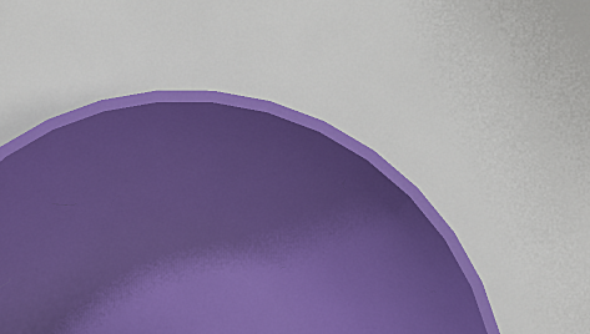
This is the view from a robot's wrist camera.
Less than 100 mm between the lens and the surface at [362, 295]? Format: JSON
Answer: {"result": false}
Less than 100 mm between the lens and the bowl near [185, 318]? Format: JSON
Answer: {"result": false}
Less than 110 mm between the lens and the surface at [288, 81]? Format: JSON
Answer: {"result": false}
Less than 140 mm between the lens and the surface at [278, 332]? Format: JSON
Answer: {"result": false}
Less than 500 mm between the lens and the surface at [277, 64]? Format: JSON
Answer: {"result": true}
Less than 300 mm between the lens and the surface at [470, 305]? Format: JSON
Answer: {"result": true}
